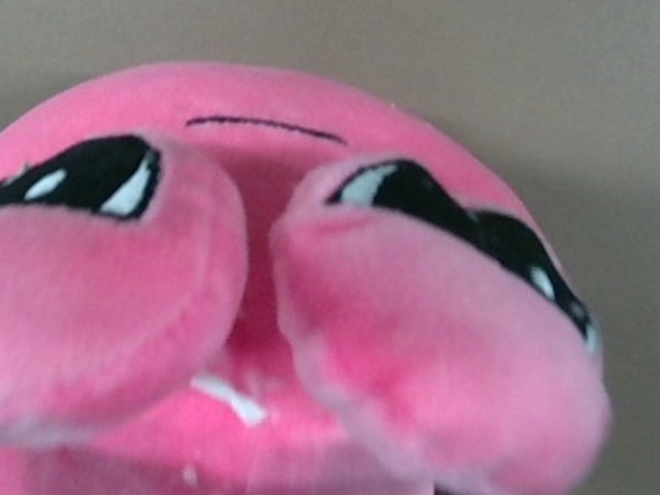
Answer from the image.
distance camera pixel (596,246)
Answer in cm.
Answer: Approx. 28.5 centimeters.
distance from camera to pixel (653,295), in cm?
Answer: Approx. 29.1 centimeters.
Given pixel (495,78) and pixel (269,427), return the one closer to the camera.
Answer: Pixel (269,427).
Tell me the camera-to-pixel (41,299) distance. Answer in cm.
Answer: Approx. 9.6 centimeters.
